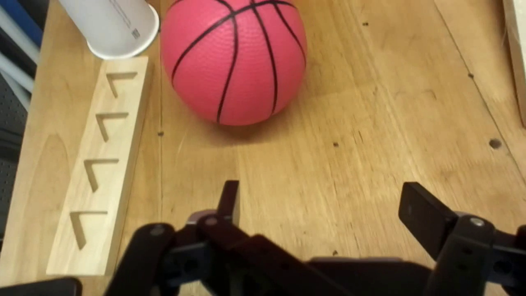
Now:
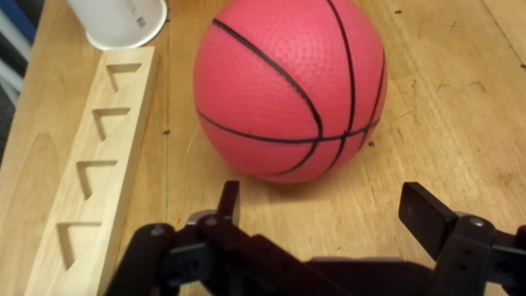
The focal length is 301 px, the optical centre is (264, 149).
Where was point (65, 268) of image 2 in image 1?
[79, 248]
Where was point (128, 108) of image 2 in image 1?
[127, 113]
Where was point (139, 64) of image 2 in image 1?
[135, 72]
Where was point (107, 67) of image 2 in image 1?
[107, 75]
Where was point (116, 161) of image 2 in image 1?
[117, 159]
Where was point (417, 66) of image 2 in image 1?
[379, 75]
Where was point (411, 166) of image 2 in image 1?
[368, 164]
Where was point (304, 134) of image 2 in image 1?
moved
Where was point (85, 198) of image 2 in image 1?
[93, 191]
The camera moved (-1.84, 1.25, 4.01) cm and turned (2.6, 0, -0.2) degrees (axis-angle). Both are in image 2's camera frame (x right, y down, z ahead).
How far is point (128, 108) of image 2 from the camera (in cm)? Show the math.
In image 1: (127, 113)
Lens distortion: small
Corrected for the turn = (127, 113) rotated by (-2.6, 0, 0.2) degrees = (128, 126)
Shift in y = 126 - 108 = 18 px
Pixels from centre = 126 - 149 = -23 px
Depth = (focal length * move down - pixels from centre * move ahead) / shift = (301 * 1.25 - (-23) * 4.01) / 18 = (376.25 - (-92.23)) / 18 = 468.48 / 18 = 26.0 cm
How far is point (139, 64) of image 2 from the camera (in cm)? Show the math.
In image 1: (135, 72)
Lens distortion: small
Corrected for the turn = (135, 72) rotated by (-2.6, 0, 0.2) degrees = (137, 86)
Shift in y = 86 - 64 = 22 px
Pixels from centre = 86 - 149 = -63 px
Depth = (focal length * move down - pixels from centre * move ahead) / shift = (301 * 1.25 - (-63) * 4.01) / 22 = (376.25 - (-252.63)) / 22 = 628.88 / 22 = 28.6 cm
